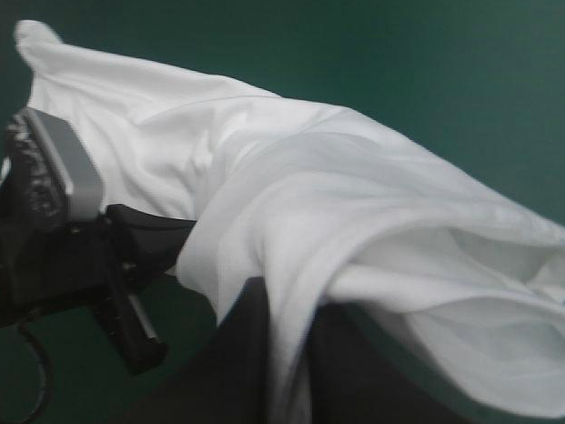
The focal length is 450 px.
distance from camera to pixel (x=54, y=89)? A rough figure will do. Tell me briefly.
About 439mm from the camera.
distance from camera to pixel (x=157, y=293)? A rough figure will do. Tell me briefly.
387mm or so.
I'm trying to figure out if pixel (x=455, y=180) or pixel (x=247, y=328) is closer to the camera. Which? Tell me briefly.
pixel (x=247, y=328)
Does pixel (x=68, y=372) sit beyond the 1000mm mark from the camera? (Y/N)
N
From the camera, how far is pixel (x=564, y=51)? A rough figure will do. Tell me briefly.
Close to 257mm.
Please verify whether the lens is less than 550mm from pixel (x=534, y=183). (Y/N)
Y
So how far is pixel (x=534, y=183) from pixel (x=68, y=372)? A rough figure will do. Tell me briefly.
Looks like 421mm.
